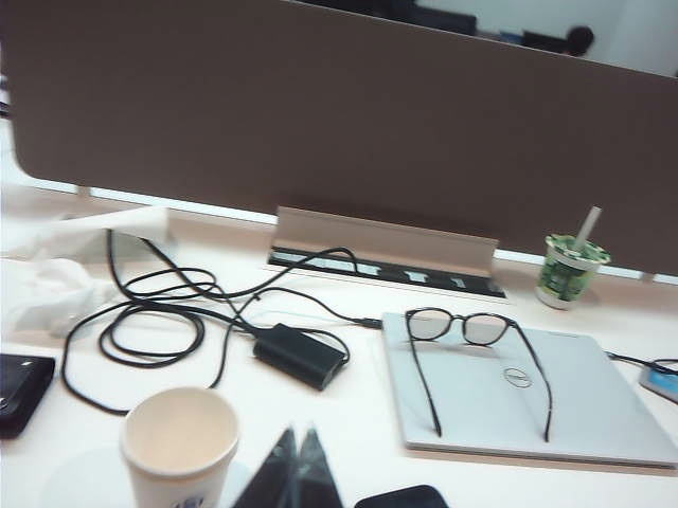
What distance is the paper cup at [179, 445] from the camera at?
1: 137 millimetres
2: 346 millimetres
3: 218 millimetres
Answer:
2
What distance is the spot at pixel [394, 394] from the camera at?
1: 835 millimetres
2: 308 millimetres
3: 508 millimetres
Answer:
3
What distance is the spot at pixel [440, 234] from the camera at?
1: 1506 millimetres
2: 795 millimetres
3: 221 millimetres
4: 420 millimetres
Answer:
2
